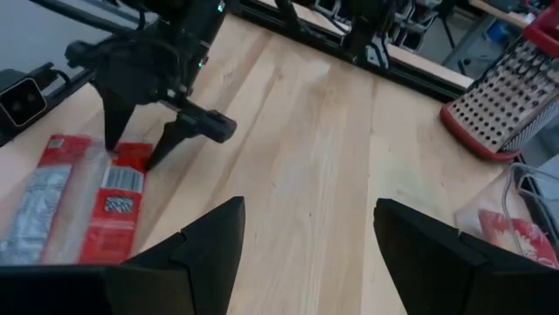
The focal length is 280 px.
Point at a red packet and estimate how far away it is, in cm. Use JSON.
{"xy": [109, 235], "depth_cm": 27.0}
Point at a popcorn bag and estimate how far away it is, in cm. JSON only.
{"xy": [76, 209], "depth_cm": 27.9}
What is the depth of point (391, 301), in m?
0.316
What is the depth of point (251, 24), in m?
0.608
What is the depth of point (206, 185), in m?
0.340
